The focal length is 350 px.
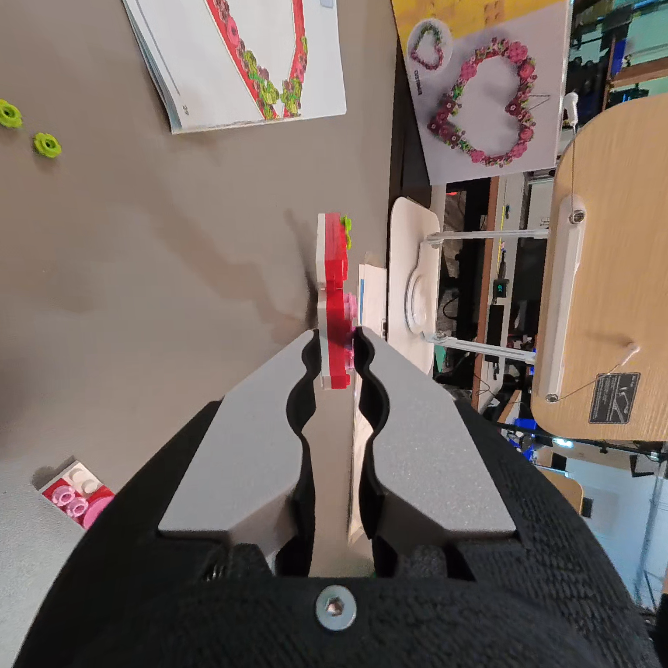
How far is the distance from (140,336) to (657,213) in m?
0.41

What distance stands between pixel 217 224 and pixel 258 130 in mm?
67

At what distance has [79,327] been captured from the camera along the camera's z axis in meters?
0.15

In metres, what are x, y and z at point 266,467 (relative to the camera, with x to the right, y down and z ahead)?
(-0.015, 0.029, 0.074)

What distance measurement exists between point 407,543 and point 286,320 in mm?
202

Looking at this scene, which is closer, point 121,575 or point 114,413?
point 121,575

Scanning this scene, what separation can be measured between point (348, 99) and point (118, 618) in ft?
1.13

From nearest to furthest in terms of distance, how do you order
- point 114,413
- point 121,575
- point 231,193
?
1. point 121,575
2. point 114,413
3. point 231,193

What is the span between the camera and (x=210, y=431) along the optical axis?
84mm

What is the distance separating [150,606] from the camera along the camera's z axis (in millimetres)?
48

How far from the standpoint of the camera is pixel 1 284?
128 millimetres

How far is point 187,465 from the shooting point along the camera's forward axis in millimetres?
75

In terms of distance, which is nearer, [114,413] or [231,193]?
[114,413]

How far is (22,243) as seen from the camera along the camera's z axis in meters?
0.13

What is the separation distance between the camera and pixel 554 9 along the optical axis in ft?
1.01

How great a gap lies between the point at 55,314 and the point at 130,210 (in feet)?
0.18

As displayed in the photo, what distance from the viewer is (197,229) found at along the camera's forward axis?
0.19 metres

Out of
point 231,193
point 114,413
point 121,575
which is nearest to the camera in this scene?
point 121,575

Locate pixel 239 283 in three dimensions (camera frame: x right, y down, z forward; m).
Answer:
(-0.057, -0.029, 0.218)

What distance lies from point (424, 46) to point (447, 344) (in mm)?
322

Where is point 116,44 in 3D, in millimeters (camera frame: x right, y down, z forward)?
(-89, -118, 157)

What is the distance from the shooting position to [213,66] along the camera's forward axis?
194 mm
